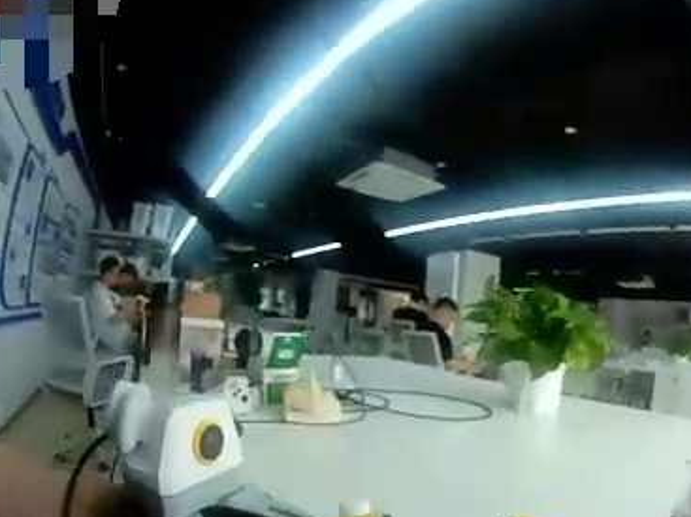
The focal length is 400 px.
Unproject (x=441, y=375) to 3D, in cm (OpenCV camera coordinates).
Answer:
(37.2, 46.0, 149.4)

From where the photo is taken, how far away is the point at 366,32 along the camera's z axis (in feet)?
6.94

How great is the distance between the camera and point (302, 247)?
586.0 centimetres

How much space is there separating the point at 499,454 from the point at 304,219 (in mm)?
5369

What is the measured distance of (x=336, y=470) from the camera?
457 mm

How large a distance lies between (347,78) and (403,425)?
2.81m

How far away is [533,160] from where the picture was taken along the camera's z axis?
3336mm

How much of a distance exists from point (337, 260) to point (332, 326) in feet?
3.12

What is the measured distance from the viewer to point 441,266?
555.3 cm

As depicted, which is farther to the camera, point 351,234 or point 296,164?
point 351,234

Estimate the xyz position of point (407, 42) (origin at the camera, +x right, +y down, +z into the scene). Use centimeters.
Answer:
(30.7, -148.1, 242.0)

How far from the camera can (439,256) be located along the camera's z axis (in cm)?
559.9

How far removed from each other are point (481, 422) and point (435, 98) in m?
2.74

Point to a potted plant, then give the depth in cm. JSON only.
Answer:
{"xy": [543, 328], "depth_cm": 78.9}

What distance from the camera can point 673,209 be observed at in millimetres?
3251

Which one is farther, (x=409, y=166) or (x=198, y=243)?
(x=198, y=243)

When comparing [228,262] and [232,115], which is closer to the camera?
[232,115]

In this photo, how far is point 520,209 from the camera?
4.09 metres
